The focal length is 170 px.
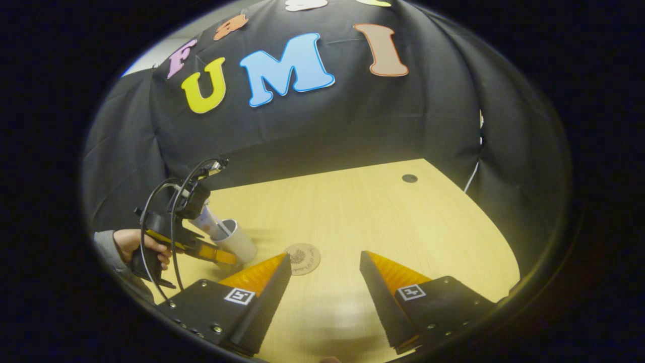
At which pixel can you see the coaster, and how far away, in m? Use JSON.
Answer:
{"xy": [302, 258], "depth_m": 0.333}

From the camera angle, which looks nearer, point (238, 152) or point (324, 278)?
point (324, 278)

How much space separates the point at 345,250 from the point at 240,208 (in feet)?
1.420

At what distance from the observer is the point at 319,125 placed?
0.579 metres

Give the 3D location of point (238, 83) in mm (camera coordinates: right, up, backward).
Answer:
(-362, 499, -496)

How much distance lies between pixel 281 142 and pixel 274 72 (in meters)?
0.343

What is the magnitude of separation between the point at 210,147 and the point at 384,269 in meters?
0.892

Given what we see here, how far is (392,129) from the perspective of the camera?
0.543 metres

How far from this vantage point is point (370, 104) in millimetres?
499

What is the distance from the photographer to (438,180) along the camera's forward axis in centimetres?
47.2

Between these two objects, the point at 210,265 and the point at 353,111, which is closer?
the point at 210,265

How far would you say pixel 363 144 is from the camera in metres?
0.599

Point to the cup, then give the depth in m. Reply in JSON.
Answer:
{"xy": [239, 244], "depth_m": 0.310}

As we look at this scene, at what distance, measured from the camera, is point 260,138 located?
2.099ft

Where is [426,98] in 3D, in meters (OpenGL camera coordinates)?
(0.382, 0.366, -0.424)

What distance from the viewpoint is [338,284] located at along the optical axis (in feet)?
0.868

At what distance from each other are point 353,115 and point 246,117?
1.466 ft

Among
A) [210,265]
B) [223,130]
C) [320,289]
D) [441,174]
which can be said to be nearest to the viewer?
[320,289]

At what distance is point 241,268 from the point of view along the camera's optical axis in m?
0.318
